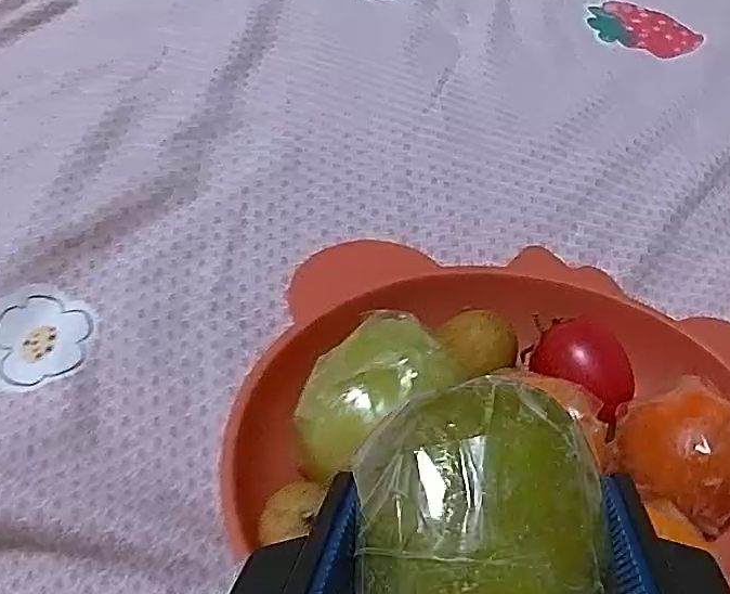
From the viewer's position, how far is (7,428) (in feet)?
0.518

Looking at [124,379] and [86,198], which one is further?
[86,198]

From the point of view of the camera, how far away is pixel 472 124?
0.826ft

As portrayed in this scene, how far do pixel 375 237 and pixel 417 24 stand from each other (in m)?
0.136

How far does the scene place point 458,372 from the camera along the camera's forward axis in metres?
0.161

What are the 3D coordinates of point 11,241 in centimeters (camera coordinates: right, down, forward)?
(-11.4, -1.9, 19.1)

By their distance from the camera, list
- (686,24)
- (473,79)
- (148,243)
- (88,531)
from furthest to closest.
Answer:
1. (686,24)
2. (473,79)
3. (148,243)
4. (88,531)

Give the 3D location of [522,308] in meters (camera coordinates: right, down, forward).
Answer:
(0.047, 0.003, 0.197)

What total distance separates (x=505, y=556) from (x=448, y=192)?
0.160 m

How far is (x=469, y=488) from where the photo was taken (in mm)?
92

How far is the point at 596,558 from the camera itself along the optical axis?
0.092 metres

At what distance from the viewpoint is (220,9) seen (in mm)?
285

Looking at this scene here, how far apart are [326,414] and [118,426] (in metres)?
0.061

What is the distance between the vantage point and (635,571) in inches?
3.27

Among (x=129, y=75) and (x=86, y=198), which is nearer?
(x=86, y=198)

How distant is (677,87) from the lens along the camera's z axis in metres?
0.284

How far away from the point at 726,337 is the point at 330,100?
16.8 cm

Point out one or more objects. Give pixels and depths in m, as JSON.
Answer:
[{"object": "plastic-wrapped green fruit", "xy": [485, 540], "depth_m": 0.088}]
